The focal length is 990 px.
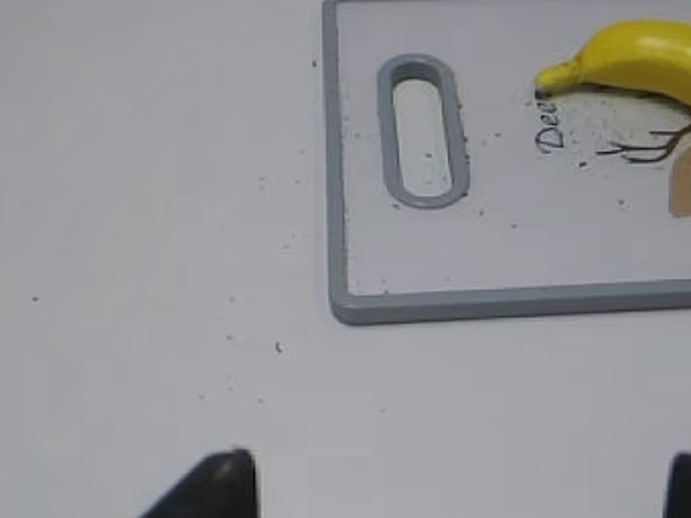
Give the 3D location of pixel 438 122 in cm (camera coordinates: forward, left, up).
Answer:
(49.1, -4.6, 6.8)

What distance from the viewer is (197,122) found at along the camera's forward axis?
1.632 ft

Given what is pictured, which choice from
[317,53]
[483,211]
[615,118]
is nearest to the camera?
[483,211]

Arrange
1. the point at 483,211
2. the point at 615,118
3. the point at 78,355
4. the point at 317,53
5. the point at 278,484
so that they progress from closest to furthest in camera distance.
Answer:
the point at 278,484, the point at 78,355, the point at 483,211, the point at 615,118, the point at 317,53

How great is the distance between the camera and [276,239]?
17.58 inches

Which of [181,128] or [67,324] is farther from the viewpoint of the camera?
[181,128]

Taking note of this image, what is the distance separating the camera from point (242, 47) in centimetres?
53.3

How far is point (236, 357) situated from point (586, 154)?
0.637 ft

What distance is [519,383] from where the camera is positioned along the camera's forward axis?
39.5 centimetres

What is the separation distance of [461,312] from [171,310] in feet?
0.397

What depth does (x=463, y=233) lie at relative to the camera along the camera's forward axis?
0.442 meters

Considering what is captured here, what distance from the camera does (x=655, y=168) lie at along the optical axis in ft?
1.520

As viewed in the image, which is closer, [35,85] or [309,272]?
[309,272]

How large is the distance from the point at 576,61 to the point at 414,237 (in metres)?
0.134

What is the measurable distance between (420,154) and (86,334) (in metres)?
0.172

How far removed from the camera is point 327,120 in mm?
494

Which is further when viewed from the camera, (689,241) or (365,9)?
(365,9)

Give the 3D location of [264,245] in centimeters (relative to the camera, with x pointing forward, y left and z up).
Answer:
(44.5, 3.6, 0.6)

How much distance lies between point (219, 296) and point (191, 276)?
0.017 m

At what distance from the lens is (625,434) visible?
14.88 inches

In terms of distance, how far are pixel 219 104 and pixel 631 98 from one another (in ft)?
0.680

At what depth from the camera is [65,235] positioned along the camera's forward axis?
45.2 cm

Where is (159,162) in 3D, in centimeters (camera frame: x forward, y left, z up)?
(48.0, 8.7, 4.5)
